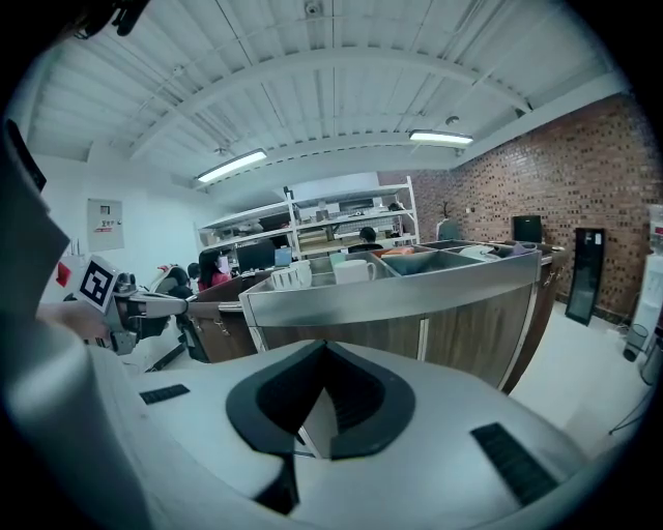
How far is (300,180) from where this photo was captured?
9.064 ft

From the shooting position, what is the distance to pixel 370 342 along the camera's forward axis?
288 millimetres

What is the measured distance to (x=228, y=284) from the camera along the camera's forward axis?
636mm

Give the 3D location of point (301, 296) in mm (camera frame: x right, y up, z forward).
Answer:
(-51, -65, 287)

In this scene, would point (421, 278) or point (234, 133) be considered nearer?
point (421, 278)

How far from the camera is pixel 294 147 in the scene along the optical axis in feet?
7.341

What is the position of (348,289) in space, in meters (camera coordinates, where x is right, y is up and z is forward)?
(0.035, -0.048, 0.271)

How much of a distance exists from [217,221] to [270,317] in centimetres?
297.6

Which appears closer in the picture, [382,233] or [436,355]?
[436,355]

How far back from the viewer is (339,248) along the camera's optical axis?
231.5cm

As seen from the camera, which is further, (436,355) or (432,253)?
(432,253)

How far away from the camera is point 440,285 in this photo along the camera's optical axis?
0.247 metres

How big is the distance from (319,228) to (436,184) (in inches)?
132.47

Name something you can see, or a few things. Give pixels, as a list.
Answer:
- red-brown brick wall (538, 176)

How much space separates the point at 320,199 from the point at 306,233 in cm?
59.3

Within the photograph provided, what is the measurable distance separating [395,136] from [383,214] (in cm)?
147.8

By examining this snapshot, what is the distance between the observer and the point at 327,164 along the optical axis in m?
2.658

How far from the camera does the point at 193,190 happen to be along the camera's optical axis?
231.7 centimetres
